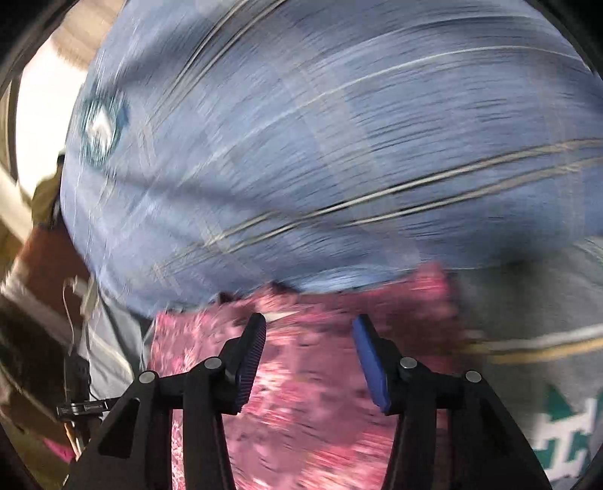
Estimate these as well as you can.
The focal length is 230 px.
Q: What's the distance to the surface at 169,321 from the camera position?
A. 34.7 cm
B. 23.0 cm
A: A
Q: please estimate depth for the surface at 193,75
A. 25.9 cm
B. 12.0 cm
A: B
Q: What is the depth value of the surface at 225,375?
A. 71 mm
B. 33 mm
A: A
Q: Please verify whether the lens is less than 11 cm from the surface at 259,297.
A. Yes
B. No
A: B
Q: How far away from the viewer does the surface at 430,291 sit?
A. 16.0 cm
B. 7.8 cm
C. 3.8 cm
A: A
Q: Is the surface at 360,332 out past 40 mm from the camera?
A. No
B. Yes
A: B
